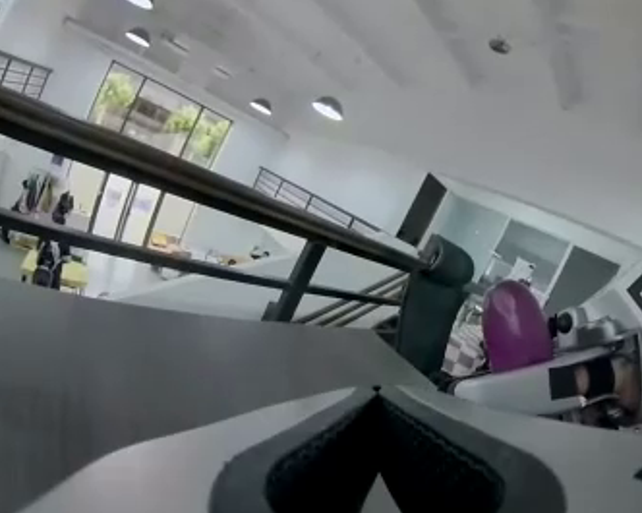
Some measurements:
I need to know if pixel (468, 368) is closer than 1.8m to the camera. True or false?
True
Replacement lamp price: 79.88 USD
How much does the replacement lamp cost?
The replacement lamp costs 79.88 USD.
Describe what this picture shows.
It is a tilted view of a bright, white-walled indoor space with dark railings, hanging lamps, tall windows and a rounded purple object on the right, with part of a gripper at the bottom.
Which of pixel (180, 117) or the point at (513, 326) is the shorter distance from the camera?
The point at (513, 326)
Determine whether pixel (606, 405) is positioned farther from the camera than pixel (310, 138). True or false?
False
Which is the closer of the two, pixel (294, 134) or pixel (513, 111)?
Pixel (513, 111)
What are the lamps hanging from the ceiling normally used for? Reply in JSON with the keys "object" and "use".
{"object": "ceiling lamps", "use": "lighting the room"}
